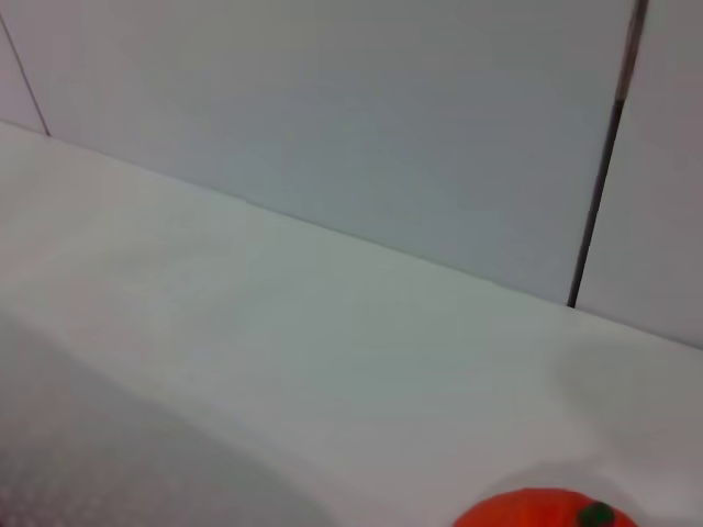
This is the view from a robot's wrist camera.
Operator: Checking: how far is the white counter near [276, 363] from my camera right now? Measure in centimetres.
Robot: Approximately 45.6 centimetres
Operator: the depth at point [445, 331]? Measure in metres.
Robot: Approximately 0.466 metres
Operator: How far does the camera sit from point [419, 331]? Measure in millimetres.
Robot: Approximately 468 millimetres
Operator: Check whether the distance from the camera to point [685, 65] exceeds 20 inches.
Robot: No
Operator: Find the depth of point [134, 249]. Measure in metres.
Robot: Approximately 0.561 metres
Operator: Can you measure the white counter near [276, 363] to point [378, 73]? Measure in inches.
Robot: Approximately 8.1 inches
